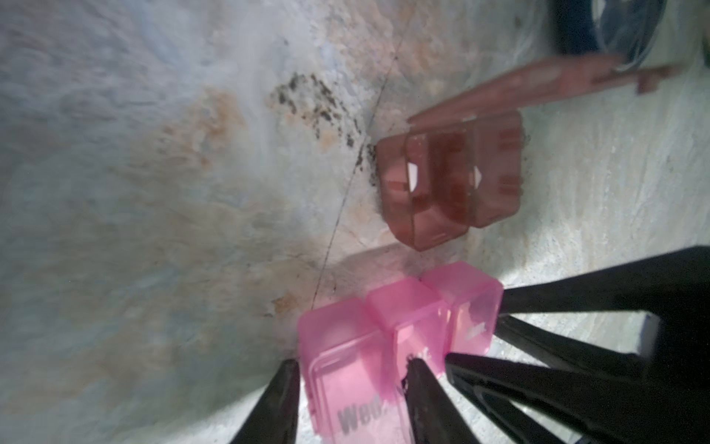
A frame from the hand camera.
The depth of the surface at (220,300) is 8.7 centimetres.
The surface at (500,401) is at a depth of 10.2 centimetres.
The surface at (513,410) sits 10.0 centimetres from the camera.
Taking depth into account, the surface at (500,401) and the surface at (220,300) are 11.7 centimetres apart.
